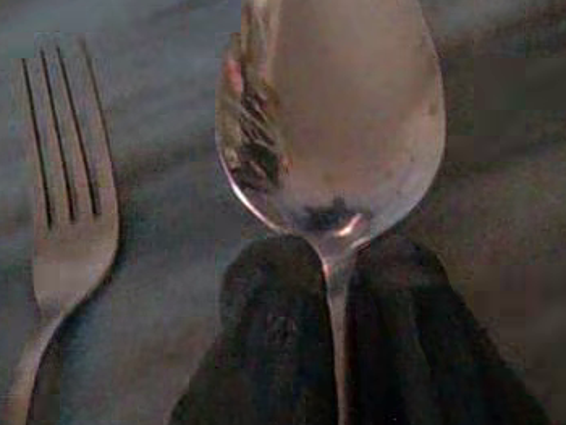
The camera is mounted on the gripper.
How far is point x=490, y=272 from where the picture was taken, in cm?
10
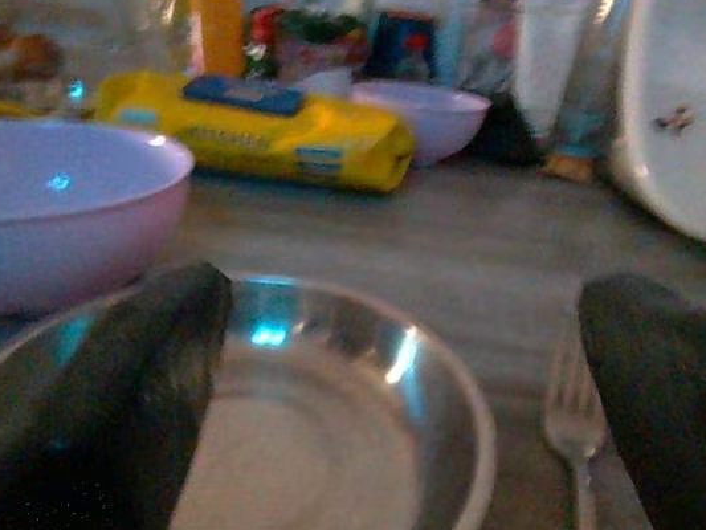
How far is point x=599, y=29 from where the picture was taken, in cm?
54
